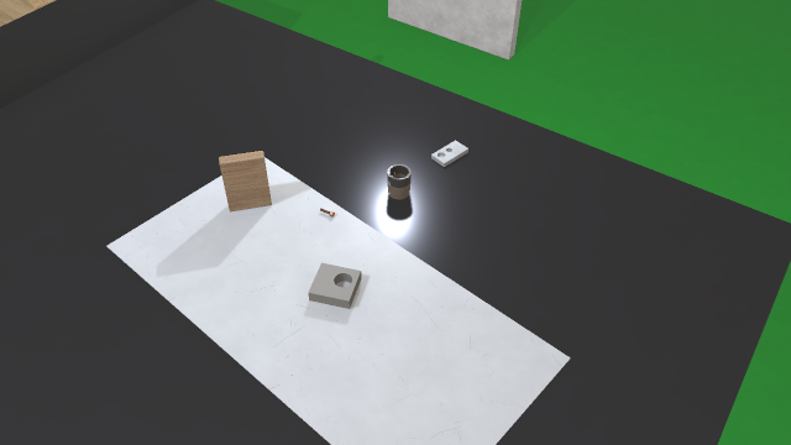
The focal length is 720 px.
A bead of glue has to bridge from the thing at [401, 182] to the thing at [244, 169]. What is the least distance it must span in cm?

20 cm.

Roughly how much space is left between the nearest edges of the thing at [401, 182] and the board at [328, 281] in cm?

19 cm.

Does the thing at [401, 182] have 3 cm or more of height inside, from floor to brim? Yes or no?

Yes.

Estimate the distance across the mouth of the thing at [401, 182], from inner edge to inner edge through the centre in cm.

3 cm.

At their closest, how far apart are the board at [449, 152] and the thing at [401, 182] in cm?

9 cm.

